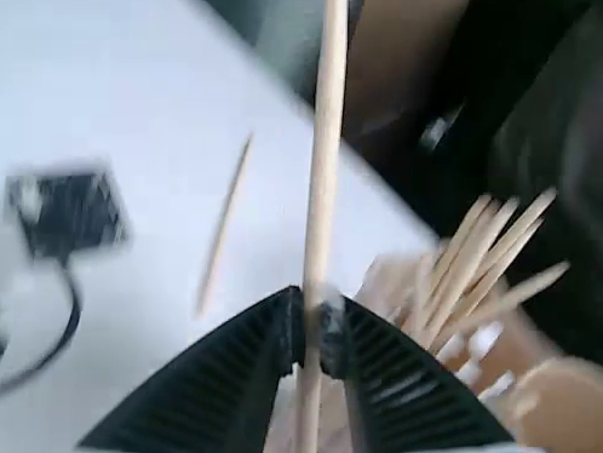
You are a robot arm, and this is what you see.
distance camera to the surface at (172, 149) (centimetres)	47
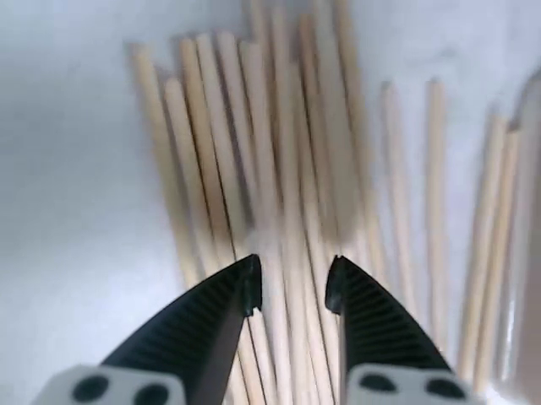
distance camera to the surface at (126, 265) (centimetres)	14
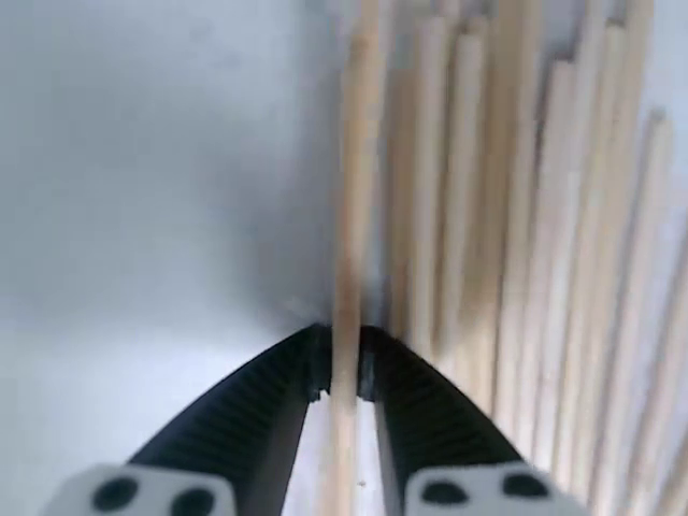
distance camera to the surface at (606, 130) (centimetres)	11
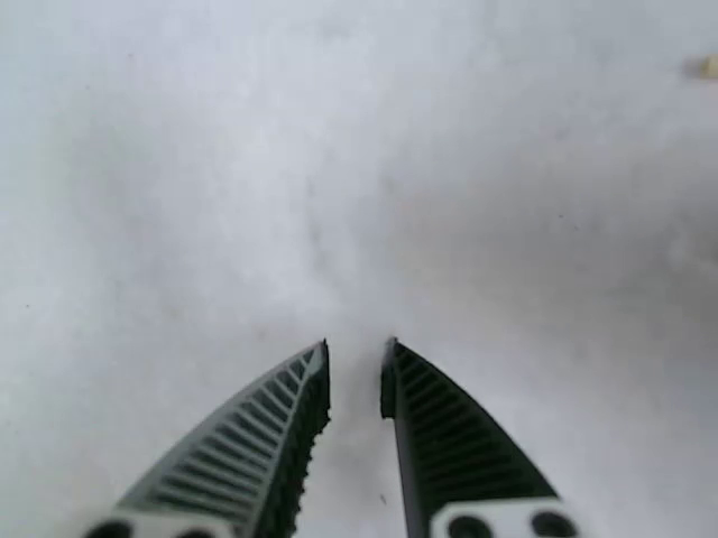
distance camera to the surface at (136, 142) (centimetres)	18
